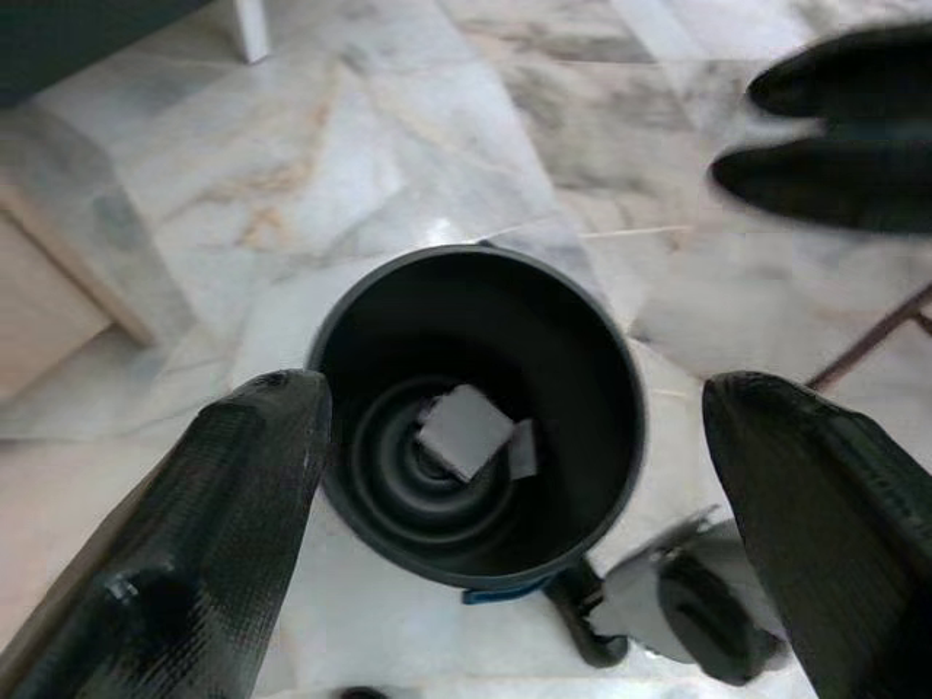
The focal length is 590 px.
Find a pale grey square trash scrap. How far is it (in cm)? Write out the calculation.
Pixel: (466, 431)
Opposite edges: (434, 403), (491, 456)
Size in pixels = √((491 − 434)² + (456 − 403)²) = 78 px
True size ≈ 9.8 cm
Depth = focal length × true size / size in pixels = 590 × 9.8 / 78 = 74.1 cm
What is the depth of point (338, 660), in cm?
65.3
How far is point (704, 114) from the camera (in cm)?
108.0
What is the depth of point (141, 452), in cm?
70.1
